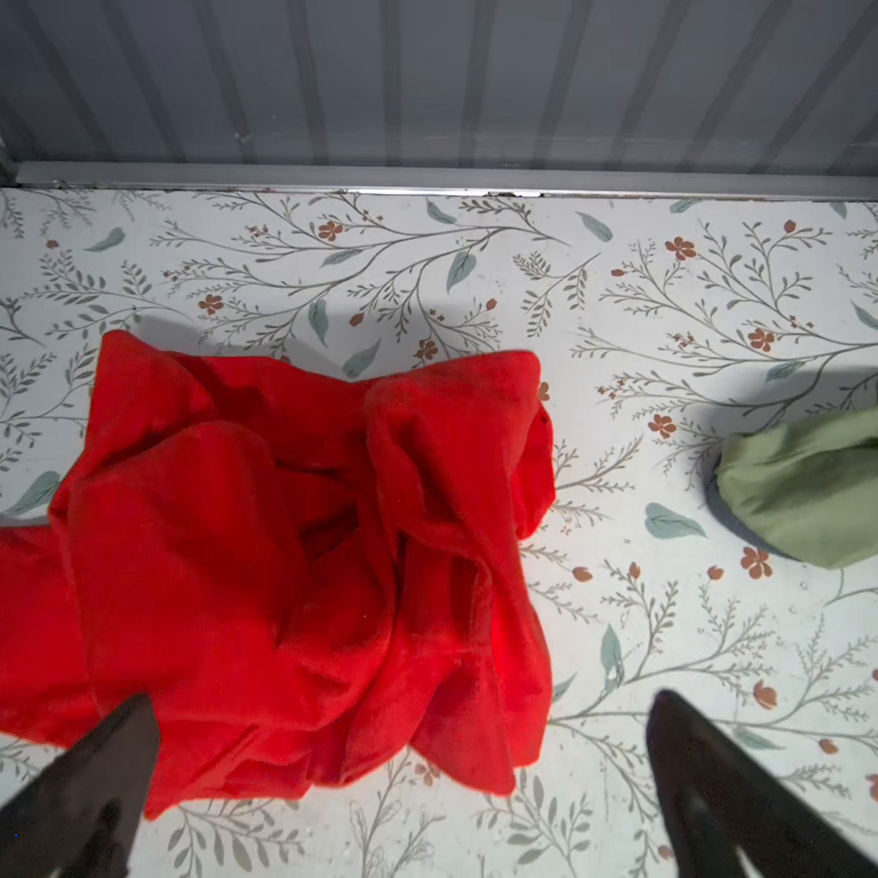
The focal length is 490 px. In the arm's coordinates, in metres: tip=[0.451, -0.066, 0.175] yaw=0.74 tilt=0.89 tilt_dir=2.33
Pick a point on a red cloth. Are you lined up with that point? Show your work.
Red cloth: at (270, 565)
Spot straight below the gripper: (401, 700)
Offset right in the picture ~ -0.052 m
Offset up in the picture ~ 0.046 m
Picture right, in the arm's axes = (cos(yaw), sin(yaw)) = (cos(0.74), sin(0.74)) = (0.738, 0.674)
Picture up, in the arm's axes = (-sin(yaw), cos(yaw)) = (-0.674, 0.738)
Move = offset right * picture right + offset up * picture up = -0.052 * (0.738, 0.674) + 0.046 * (-0.674, 0.738) = (-0.069, -0.001) m
Target = tip + move = (0.451, -0.066) + (-0.069, -0.001) = (0.382, -0.067) m
Length of the move = sqrt((-0.069)**2 + (-0.001)**2) = 0.069 m
Lined up (within 0.02 m)? 0.069 >= 0.02, so no
